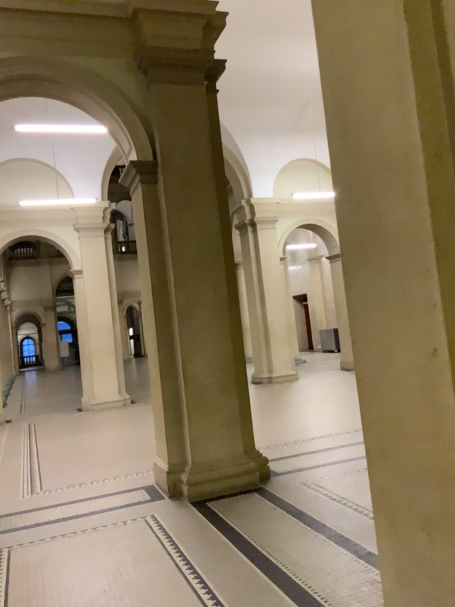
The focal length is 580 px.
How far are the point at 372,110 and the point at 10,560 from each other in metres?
4.02

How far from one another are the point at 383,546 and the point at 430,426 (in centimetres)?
59

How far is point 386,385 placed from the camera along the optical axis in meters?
2.00

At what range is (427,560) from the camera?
73.5 inches

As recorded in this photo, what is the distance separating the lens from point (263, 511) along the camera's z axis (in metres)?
4.66

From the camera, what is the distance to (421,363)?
1817 millimetres

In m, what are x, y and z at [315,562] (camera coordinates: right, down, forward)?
(0.54, 1.60, 3.61)

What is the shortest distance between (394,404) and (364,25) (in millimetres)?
1288

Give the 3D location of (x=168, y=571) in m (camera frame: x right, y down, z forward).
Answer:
(-0.38, 1.70, 3.76)

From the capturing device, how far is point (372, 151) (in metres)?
1.95

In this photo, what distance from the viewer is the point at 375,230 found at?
198cm

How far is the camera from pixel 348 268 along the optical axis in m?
2.12

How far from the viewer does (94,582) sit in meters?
3.72

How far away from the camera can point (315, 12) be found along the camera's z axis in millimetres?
2171

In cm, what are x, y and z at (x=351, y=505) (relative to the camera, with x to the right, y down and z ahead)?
(97, 158, 456)
